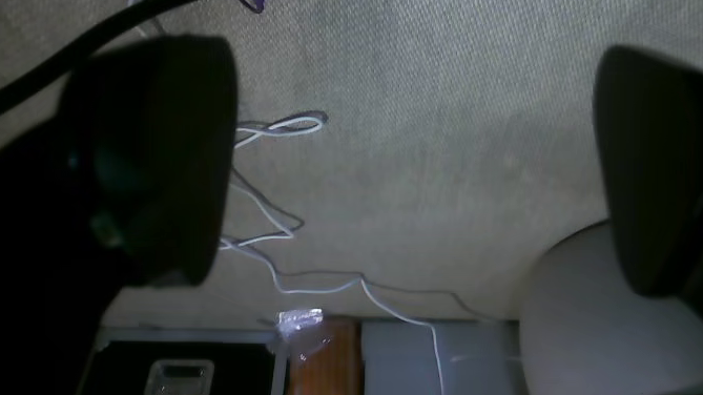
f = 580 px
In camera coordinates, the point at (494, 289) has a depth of 51.5 inches.
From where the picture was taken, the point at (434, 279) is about 50.5 inches away.
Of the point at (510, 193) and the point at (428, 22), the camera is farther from the point at (510, 193).
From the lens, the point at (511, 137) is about 36.0 inches away.
